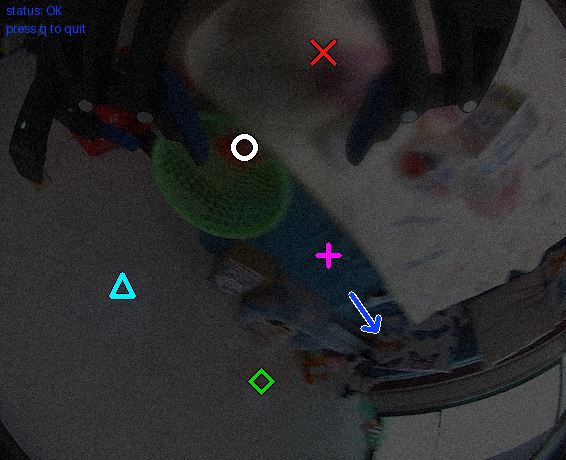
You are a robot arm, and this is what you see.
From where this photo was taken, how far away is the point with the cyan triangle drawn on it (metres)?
around 0.695 m
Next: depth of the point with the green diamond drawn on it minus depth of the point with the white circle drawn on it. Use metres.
around 0.482 m
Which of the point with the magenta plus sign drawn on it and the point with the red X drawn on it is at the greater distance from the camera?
the point with the magenta plus sign drawn on it
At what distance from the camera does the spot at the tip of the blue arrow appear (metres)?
around 1.317 m
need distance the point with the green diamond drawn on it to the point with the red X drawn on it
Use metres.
around 1.267 m
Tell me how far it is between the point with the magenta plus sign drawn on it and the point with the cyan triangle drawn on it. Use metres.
around 0.825 m
